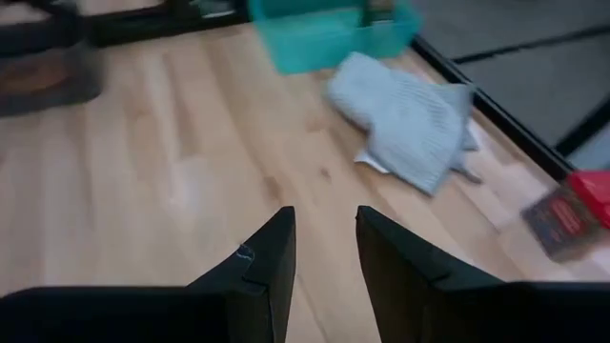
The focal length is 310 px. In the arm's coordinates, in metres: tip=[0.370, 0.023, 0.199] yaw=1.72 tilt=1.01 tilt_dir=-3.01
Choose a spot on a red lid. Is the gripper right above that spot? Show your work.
Red lid: pixel (589, 182)
Spot straight below the gripper: (309, 333)
Offset right in the picture ≈ 0.272 m
Offset up in the picture ≈ 0.121 m
Picture right, in the arm's axes = (cos(yaw), sin(yaw)) = (cos(1.72), sin(1.72)) = (-0.149, 0.989)
Picture up, in the arm's axes = (-sin(yaw), cos(yaw)) = (-0.989, -0.149)
Move = offset right × picture right + offset up × picture up = 0.272 × (-0.149, 0.989) + 0.121 × (-0.989, -0.149) = (-0.160, 0.251) m
Target = tip + move = (0.370, 0.023) + (-0.160, 0.251) = (0.210, 0.274) m
Distance to move = √((-0.160)² + 0.251²) = 0.298 m
Lined up (within 0.02 m)? 0.298 ≥ 0.02, so no
